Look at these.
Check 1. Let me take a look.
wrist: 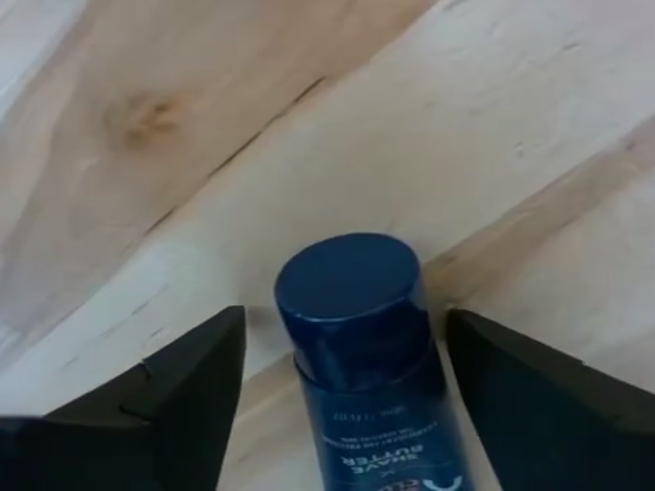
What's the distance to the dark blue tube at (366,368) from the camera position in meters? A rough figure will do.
0.09
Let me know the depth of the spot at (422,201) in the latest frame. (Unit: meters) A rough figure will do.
0.11
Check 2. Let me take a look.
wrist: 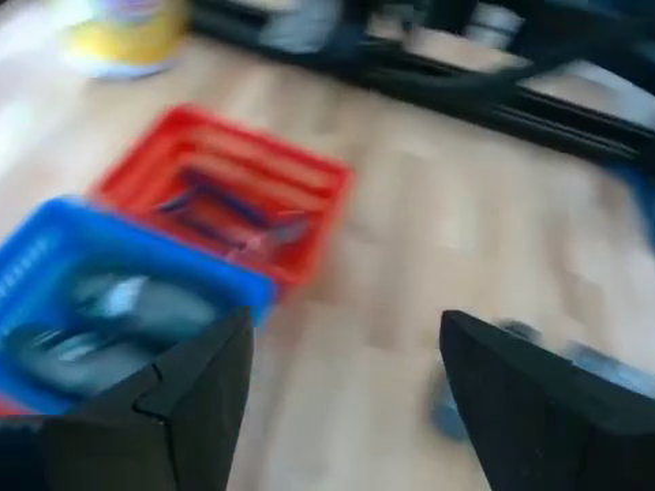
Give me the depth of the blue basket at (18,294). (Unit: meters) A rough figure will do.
0.26
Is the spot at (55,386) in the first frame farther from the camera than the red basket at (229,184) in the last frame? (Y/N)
N
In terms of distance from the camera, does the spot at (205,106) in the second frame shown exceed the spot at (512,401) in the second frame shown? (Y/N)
Y
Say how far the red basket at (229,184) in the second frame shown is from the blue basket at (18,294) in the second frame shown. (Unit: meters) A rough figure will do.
0.18
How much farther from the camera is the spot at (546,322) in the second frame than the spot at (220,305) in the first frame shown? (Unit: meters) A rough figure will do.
0.28
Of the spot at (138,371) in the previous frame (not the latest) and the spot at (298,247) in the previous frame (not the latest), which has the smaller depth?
spot at (138,371) in the previous frame (not the latest)
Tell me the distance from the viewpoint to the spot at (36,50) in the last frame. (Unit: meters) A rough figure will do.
0.47
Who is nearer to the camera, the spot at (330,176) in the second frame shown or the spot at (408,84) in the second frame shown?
spot at (330,176) in the second frame shown
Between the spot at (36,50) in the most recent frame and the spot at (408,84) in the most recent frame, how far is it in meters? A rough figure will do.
0.42
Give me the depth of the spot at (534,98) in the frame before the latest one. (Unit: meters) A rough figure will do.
0.10
